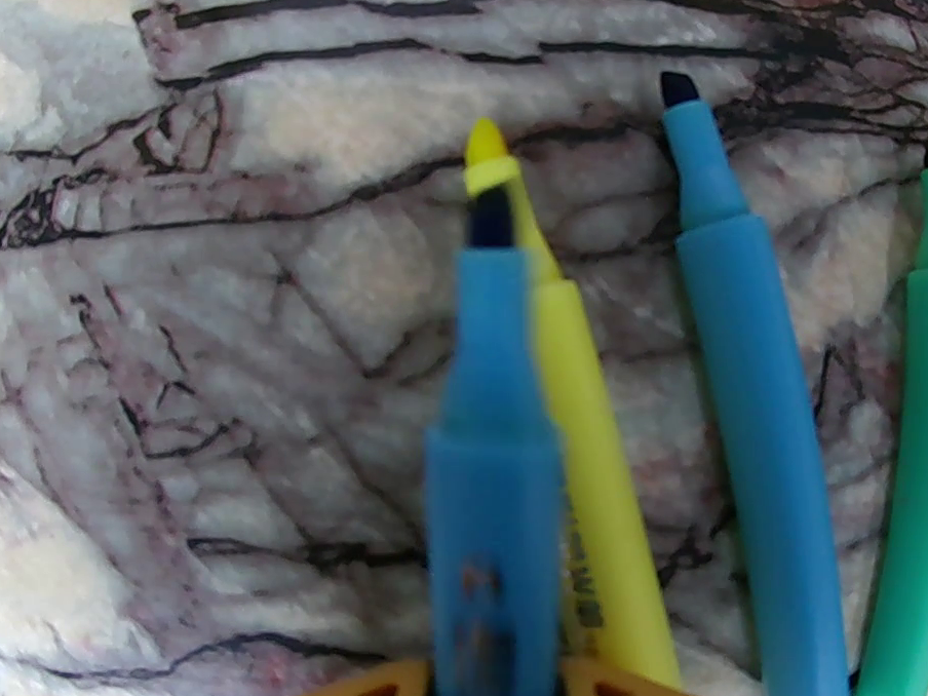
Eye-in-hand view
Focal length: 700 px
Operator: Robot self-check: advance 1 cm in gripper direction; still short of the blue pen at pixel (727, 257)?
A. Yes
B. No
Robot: A.
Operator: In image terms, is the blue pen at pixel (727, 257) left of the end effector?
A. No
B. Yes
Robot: A.
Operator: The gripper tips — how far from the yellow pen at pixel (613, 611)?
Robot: 1.4 cm
